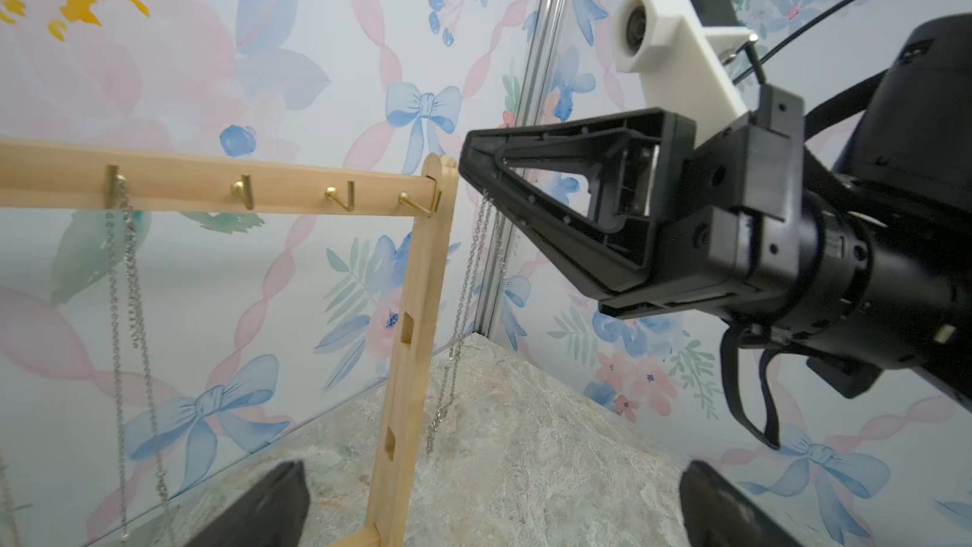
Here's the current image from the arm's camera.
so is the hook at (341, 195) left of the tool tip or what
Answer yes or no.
yes
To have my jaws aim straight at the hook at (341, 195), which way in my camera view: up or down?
up
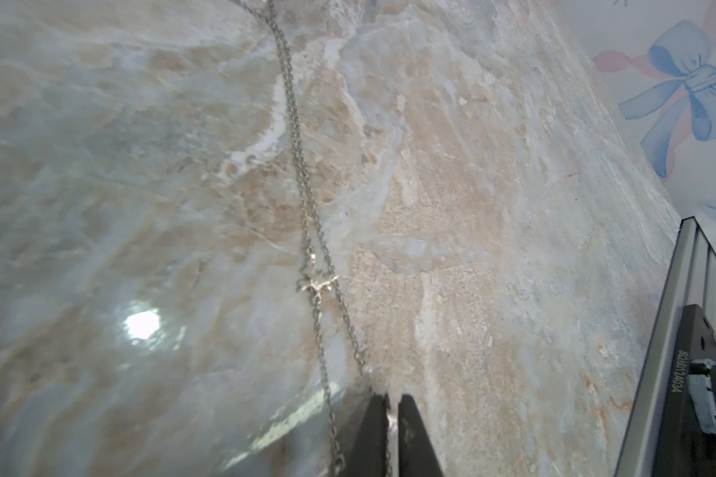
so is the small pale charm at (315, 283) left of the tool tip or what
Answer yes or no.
yes
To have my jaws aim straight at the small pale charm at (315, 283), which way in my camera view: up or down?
up
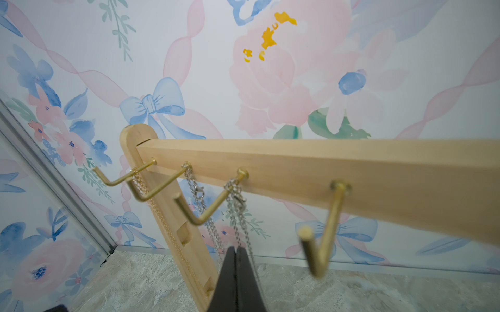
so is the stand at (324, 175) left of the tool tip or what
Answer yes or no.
no
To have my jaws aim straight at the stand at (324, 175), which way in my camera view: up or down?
up
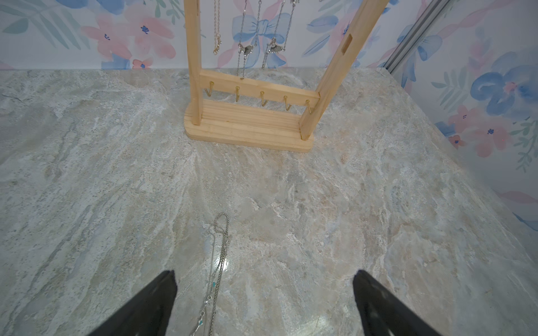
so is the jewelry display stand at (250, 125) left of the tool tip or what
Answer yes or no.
yes
